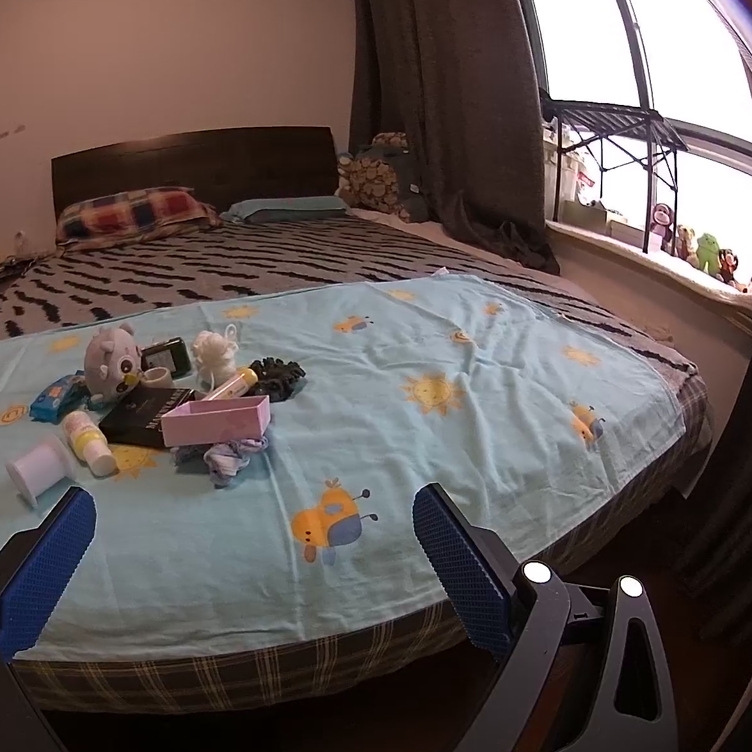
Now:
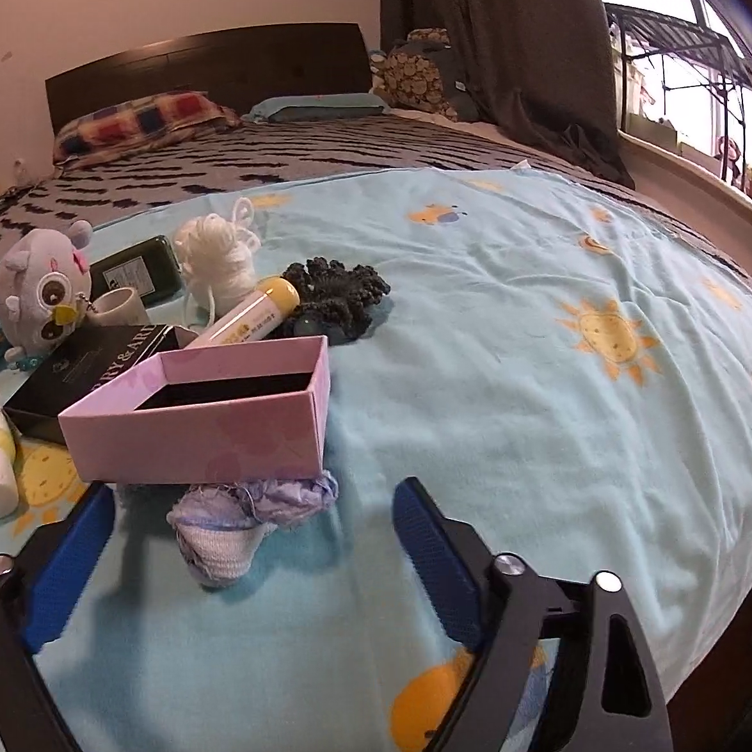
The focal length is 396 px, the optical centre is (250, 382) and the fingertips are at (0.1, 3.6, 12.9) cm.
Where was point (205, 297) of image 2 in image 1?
[208, 377]
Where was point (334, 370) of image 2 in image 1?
[272, 412]
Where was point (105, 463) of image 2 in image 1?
[178, 437]
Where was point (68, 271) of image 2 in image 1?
[133, 355]
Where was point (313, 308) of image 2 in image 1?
[264, 383]
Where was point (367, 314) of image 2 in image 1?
[291, 387]
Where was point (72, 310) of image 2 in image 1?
[134, 377]
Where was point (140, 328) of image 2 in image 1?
[174, 390]
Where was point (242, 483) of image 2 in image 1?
[233, 440]
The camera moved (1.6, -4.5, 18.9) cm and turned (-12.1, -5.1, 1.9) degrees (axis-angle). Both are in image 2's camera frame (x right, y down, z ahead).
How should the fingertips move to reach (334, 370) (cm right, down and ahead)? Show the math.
Same point in image 1: (272, 412)
Lens distortion: small
Without the rotation = (272, 412) rotated by (12.1, 5.1, -1.9) degrees = (308, 326)
Disparity in y = 326 - 370 = -44 px
Pixels from centre = 326 - 382 = -56 px
Depth = (focal length · move down - pixels from centre · move ahead) / disparity = (396 · (-4.5) - (-56) · 18.9) / (-44) = (-1782 - (-1058.4)) / (-44) = -723.6 / (-44) = 16.4 cm
Right of the camera = (x - centre x) · depth / focal length = (334 - 250) · 16.4 / 396 = 3.5 cm
Down from the camera = (y - centre y) · depth / focal length = (370 - 382) · 16.4 / 396 = -0.5 cm
Offset = (right, down, depth) - fingertips = (3.5, -0.5, 16.4) - (0.1, 3.6, 12.9) = (3.4, -4.1, 3.5) cm
Would the fingertips close on that exact spot? no
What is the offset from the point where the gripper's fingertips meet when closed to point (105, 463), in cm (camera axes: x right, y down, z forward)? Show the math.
Same point in image 1: (178, 437)
Lens distortion: small
Without the rotation = (178, 437) rotated by (12.1, 5.1, -1.9) degrees = (215, 355)
Disparity in x = 215 - 105 = 110 px
Pixels from centre = 215 - 250 = -35 px
Depth = (focal length · move right - pixels from centre · move ahead) / disparity = (396 · 1.6 - (-35) · 18.9) / 110 = (633.6 - (-661.5)) / 110 = 1295.1 / 110 = 11.8 cm
Right of the camera ≈ -4.6 cm
Down from the camera ≈ 2.6 cm
Offset = (right, down, depth) - fingertips = (-4.6, 2.6, 11.8) - (0.1, 3.6, 12.9) = (-4.7, -1.0, -1.1) cm
Would the fingertips close on that exact spot? maybe
